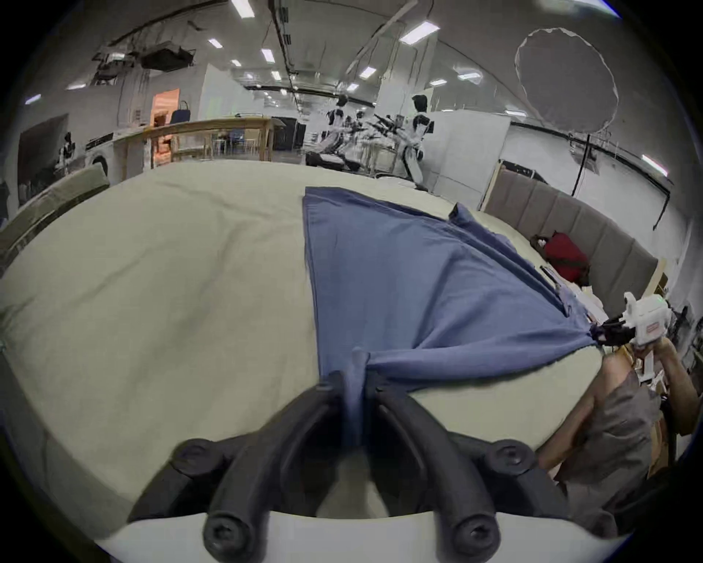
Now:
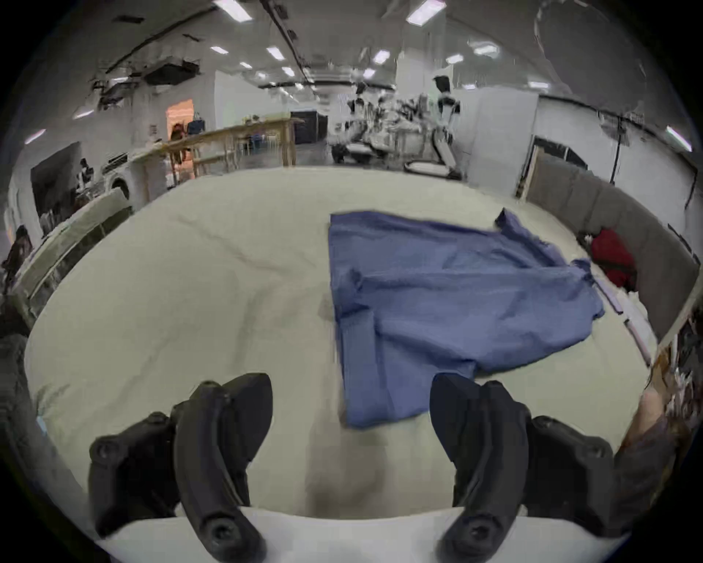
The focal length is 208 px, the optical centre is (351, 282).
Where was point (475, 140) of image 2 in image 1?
[444, 161]
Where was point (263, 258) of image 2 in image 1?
[246, 205]
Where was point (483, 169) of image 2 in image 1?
[449, 188]
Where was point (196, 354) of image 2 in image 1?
[182, 249]
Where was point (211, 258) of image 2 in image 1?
[199, 203]
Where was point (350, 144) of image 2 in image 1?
[324, 154]
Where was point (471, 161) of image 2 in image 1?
[437, 180]
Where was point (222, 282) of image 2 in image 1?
[210, 214]
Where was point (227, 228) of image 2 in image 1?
[214, 189]
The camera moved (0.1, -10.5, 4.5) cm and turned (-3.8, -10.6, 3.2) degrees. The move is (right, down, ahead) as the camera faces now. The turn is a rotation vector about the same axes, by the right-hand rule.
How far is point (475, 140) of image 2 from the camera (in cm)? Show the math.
In image 1: (444, 161)
Lens distortion: too large to triangulate
Estimated depth: about 230.4 cm
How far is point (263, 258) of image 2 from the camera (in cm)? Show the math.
In image 1: (246, 205)
Lens distortion: too large to triangulate
Estimated depth: about 27.3 cm
